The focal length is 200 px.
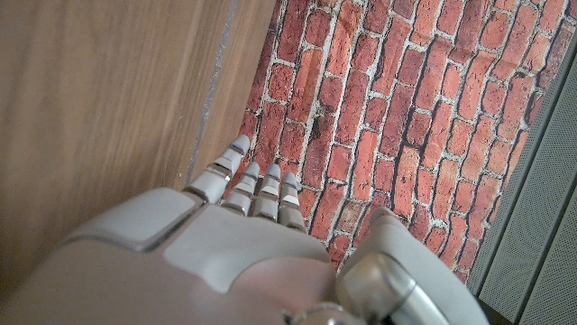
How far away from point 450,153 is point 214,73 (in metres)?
0.672

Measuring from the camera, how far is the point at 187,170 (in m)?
0.279

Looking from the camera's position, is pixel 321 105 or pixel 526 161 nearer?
pixel 321 105

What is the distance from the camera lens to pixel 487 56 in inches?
22.74

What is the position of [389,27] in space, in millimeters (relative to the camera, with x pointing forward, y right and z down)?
(547, 266, -356)

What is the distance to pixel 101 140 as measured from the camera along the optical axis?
133mm

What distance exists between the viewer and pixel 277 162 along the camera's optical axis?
544 millimetres

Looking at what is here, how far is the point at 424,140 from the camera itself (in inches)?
23.35

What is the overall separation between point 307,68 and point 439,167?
47.3 cm

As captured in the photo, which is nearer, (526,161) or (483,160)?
(483,160)

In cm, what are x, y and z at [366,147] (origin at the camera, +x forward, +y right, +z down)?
(57.0, 21.1, -5.8)

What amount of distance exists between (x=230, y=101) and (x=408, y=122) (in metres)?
0.499

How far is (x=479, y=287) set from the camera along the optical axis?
4.110ft

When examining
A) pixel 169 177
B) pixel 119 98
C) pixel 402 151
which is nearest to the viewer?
pixel 119 98

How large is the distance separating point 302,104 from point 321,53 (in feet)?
0.435

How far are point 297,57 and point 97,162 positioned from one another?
50.4 centimetres

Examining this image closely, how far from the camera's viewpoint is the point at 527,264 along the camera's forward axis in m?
1.076

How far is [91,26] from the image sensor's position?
0.349ft

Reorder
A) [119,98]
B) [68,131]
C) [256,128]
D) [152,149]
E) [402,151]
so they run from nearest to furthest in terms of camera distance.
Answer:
[68,131] → [119,98] → [152,149] → [256,128] → [402,151]

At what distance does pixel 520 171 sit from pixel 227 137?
1.675 m

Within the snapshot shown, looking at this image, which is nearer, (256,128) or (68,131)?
(68,131)

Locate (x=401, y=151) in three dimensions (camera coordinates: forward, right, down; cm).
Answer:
(58.8, 32.0, -5.0)

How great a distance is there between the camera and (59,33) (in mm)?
94
